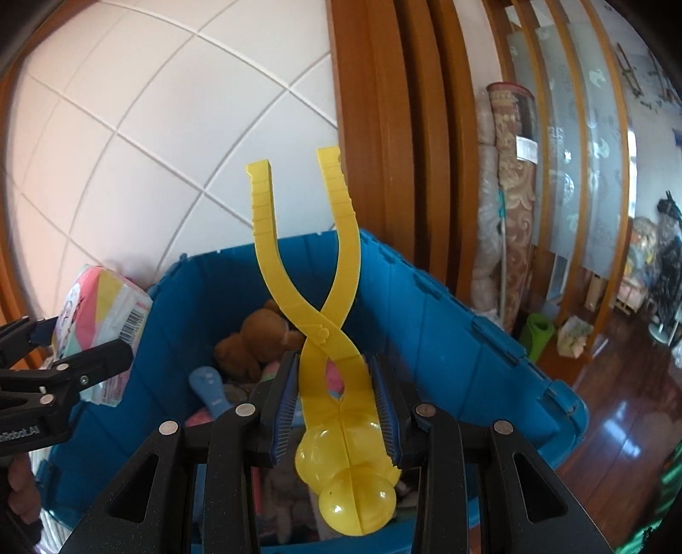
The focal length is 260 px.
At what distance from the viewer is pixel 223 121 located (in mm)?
610

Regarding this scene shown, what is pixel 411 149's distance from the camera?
0.653 metres

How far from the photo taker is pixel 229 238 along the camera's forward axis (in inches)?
30.10

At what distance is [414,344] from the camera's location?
1.049 feet

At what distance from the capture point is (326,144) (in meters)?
0.725

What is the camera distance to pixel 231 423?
6.8cm

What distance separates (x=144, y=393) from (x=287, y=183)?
0.685m

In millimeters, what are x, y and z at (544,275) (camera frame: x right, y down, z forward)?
(1014, -76, 977)

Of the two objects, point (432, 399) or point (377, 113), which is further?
point (377, 113)

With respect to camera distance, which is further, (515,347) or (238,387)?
(238,387)

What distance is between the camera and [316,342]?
11.2 centimetres

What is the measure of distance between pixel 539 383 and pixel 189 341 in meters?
0.492

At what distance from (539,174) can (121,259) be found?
1603 millimetres

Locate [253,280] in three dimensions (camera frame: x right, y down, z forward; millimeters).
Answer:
(-182, -23, 564)

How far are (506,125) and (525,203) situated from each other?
0.312m

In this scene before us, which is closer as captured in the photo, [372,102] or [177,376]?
[177,376]

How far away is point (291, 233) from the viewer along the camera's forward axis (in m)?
0.815
